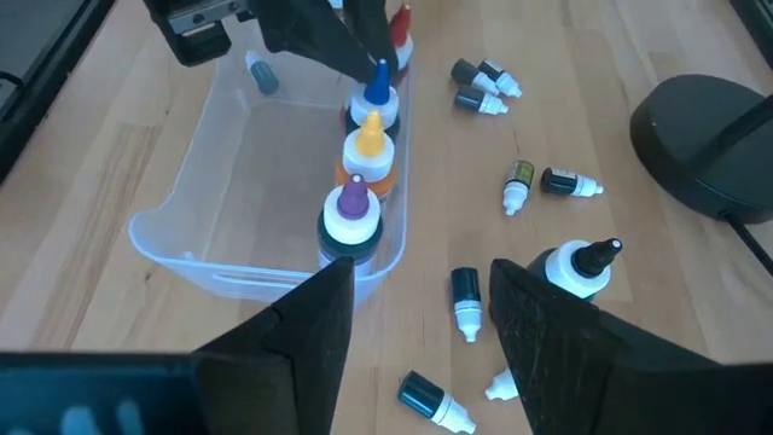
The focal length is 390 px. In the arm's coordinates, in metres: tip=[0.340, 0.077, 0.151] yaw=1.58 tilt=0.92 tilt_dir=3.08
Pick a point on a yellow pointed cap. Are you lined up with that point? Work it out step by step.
Yellow pointed cap: at (368, 144)
Going straight down, the gripper lands at: (379, 382)
Error right in the picture ~ -0.015 m
Error up in the picture ~ 0.094 m
Picture right, in the arm's axes = (cos(yaw), sin(yaw)) = (cos(1.58), sin(1.58)) = (-0.009, 1.000)
Picture up, in the arm's axes = (-sin(yaw), cos(yaw)) = (-1.000, -0.009)
Move = error right * picture right + error up * picture up = -0.015 * (-0.009, 1.000) + 0.094 * (-1.000, -0.009) = (-0.094, -0.016) m
New position = tip + move = (0.340, 0.077) + (-0.094, -0.016) = (0.246, 0.061) m
Length of the move = sqrt((-0.094)**2 + (-0.016)**2) = 0.095 m
Lined up (within 0.02 m)? 0.095 >= 0.02, so no
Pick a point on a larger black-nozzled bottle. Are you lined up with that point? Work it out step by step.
Larger black-nozzled bottle: at (573, 265)
Going straight down, the gripper lands at: (379, 382)
Error right in the picture ~ 0.087 m
Error up in the picture ~ 0.039 m
Picture right, in the arm's axes = (cos(yaw), sin(yaw)) = (cos(1.58), sin(1.58)) = (-0.009, 1.000)
Picture up, in the arm's axes = (-sin(yaw), cos(yaw)) = (-1.000, -0.009)
Move = error right * picture right + error up * picture up = 0.087 * (-0.009, 1.000) + 0.039 * (-1.000, -0.009) = (-0.040, 0.087) m
New position = tip + move = (0.340, 0.077) + (-0.040, 0.087) = (0.300, 0.164) m
Length of the move = sqrt((-0.040)**2 + 0.087**2) = 0.096 m
Lined up (within 0.02 m)? 0.096 >= 0.02, so no
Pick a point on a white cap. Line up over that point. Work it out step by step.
White cap: at (468, 308)
Going straight down, the gripper lands at: (379, 382)
Error right in the picture ~ 0.056 m
Error up in the picture ~ 0.043 m
Picture right, in the arm's axes = (cos(yaw), sin(yaw)) = (cos(1.58), sin(1.58)) = (-0.009, 1.000)
Picture up, in the arm's axes = (-sin(yaw), cos(yaw)) = (-1.000, -0.009)
Move = error right * picture right + error up * picture up = 0.056 * (-0.009, 1.000) + 0.043 * (-1.000, -0.009) = (-0.044, 0.056) m
New position = tip + move = (0.340, 0.077) + (-0.044, 0.056) = (0.296, 0.133) m
Length of the move = sqrt((-0.044)**2 + 0.056**2) = 0.071 m
Lined up before moving (within 0.02 m)? 0.071 >= 0.02, so no
